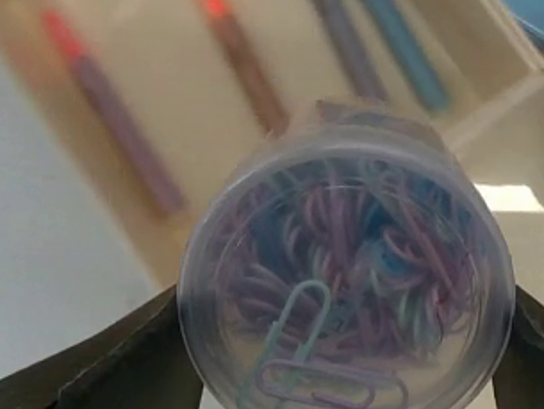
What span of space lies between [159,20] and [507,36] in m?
0.153

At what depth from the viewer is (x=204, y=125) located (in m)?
0.307

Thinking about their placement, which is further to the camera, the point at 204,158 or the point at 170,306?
the point at 204,158

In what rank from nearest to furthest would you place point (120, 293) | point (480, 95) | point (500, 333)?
point (500, 333)
point (480, 95)
point (120, 293)

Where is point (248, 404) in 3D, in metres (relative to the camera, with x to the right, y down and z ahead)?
(-0.004, 0.036, 0.126)

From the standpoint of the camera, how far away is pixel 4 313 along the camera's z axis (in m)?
0.314

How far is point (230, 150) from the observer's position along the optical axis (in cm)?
30.5

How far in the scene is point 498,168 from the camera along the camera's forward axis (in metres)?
0.294

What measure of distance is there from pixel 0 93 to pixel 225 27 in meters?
0.102

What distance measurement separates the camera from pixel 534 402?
0.104m

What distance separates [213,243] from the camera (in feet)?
0.409

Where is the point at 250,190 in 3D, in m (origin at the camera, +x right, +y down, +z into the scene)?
(-0.003, -0.002, 0.123)

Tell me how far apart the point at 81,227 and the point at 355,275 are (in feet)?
0.701

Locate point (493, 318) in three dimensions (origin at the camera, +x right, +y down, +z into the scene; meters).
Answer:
(0.039, 0.020, 0.119)

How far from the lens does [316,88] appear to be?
0.303 metres

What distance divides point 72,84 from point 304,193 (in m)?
0.210

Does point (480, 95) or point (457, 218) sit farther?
point (480, 95)

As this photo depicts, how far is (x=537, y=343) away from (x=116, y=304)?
0.234 metres

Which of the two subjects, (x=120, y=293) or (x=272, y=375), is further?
(x=120, y=293)

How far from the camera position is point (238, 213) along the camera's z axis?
0.405 feet

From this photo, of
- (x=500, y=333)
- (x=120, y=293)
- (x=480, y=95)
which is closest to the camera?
(x=500, y=333)

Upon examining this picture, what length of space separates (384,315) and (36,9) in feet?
0.810

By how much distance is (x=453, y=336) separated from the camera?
0.121 meters
